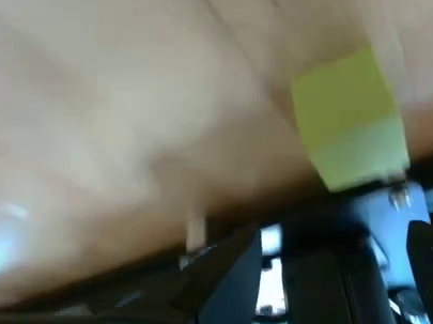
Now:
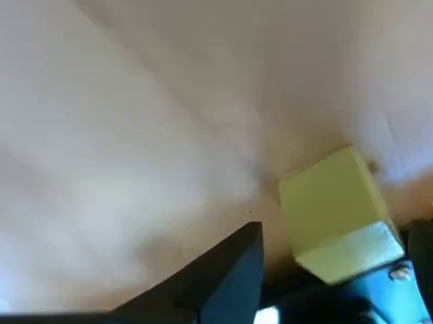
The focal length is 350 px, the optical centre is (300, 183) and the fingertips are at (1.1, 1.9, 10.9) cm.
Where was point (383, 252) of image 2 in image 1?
[389, 154]
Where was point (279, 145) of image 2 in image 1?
[291, 52]
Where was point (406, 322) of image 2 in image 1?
[402, 259]
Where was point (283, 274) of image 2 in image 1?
[289, 191]
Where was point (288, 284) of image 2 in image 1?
[292, 201]
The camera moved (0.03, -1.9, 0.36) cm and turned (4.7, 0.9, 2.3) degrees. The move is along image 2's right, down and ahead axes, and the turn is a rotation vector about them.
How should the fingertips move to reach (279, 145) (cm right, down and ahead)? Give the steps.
Match in image 1: (291, 52)
Lens distortion: small
Without the rotation = (291, 52) rotated by (-4.7, -0.9, -2.3) degrees = (281, 84)
Disparity in y = 84 - 145 = -61 px
Pixels from centre = 84 - 183 = -99 px
Depth = (focal length * move down - pixels from centre * move ahead) / disparity = (350 * (-1.9) - (-99) * 0.36) / (-61) = (-665 - (-35.64)) / (-61) = -629.36 / (-61) = 10.3 cm
Right of the camera = (x - centre x) * depth / focal length = (279 - 300) * 10.3 / 350 = -0.6 cm
Down from the camera = (y - centre y) * depth / focal length = (145 - 183) * 10.3 / 350 = -1.1 cm
Offset = (right, down, depth) - fingertips = (-0.6, -1.1, 10.3) - (1.1, 1.9, 10.9) = (-1.7, -3.0, -0.6) cm
Between the fingers? no
